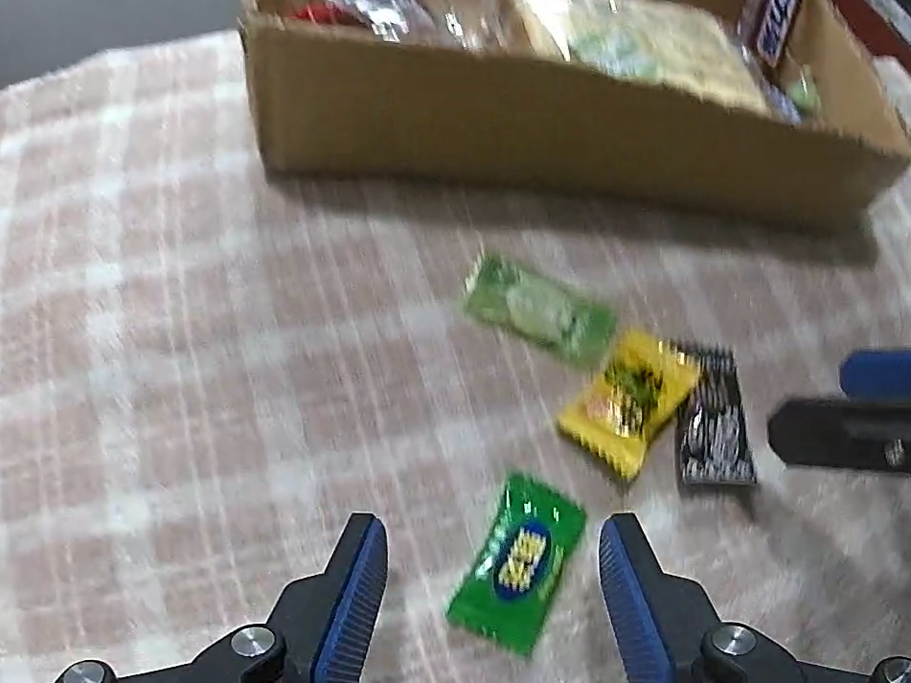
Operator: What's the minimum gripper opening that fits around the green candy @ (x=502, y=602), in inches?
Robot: 0.9
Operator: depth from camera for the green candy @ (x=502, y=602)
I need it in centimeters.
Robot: 14.3
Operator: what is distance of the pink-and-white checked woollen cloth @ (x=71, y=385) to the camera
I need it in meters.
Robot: 0.140
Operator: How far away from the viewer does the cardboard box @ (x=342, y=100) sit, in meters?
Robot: 0.151
